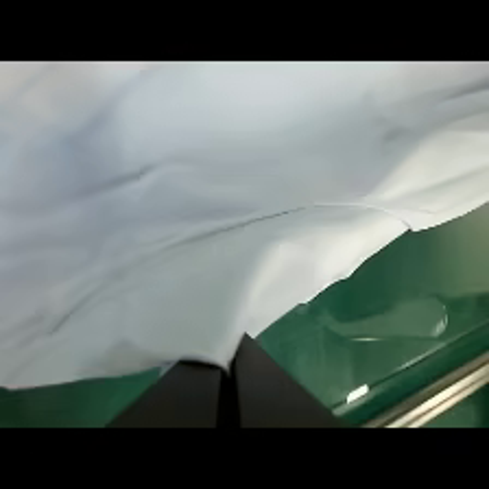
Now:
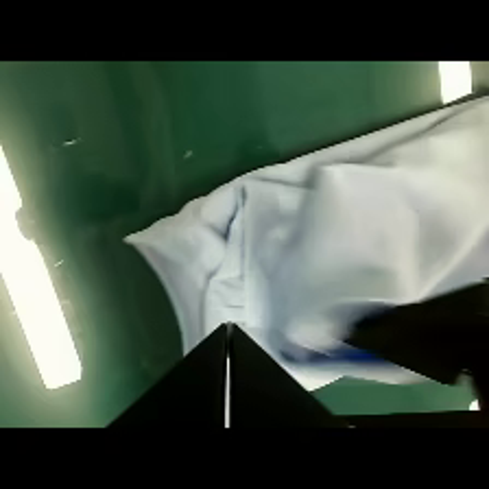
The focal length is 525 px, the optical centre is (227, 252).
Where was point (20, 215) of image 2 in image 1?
out of view
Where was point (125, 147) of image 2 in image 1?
out of view
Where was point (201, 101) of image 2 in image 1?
out of view
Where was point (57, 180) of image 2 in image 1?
out of view
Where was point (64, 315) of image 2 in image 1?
out of view
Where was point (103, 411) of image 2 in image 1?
out of view
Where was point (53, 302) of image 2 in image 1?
out of view
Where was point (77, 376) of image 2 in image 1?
out of view
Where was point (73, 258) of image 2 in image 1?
out of view
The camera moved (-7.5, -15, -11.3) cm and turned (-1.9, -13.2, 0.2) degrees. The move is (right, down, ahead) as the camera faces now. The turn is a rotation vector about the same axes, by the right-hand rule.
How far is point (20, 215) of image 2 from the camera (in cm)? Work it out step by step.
Match in image 1: out of view, so can't triangulate
Depth by eye ≈ 35.3 cm
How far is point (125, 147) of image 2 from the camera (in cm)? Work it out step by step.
Match in image 1: out of view, so can't triangulate
Depth by eye ≈ 36.2 cm
